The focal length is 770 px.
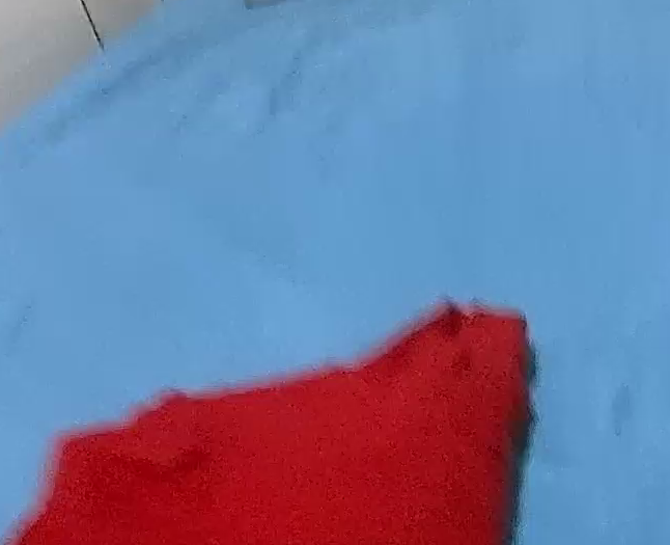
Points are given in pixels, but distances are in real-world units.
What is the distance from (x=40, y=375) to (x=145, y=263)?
12.7cm

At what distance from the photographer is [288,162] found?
0.66 metres

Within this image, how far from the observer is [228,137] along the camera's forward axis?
77.3 centimetres

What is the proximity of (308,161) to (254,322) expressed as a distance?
9.04 inches

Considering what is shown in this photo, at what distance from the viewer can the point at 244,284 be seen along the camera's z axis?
495mm

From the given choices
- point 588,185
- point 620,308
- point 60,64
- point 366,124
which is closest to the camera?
point 620,308

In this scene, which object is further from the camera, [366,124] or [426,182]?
[366,124]

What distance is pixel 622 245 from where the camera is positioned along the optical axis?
15.86 inches

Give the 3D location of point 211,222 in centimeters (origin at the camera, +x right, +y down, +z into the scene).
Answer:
(-9.7, -4.0, 60.3)

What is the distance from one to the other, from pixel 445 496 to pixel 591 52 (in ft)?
1.80

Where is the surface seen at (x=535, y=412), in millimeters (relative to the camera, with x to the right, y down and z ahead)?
(84, 58, 316)

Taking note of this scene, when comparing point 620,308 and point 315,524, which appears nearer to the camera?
point 315,524

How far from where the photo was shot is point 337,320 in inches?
16.73

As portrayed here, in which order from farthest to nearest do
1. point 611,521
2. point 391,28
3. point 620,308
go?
point 391,28, point 620,308, point 611,521

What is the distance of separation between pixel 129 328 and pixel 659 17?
603 millimetres

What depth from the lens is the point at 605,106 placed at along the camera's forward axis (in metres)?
0.57

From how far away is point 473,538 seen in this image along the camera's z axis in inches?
9.94

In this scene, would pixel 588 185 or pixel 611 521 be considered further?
pixel 588 185

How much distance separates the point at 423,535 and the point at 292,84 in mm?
681

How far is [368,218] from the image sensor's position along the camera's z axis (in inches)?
20.56

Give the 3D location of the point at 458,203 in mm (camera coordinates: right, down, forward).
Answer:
(79, -45, 499)

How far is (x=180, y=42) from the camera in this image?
1301mm

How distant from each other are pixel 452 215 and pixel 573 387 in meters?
0.19
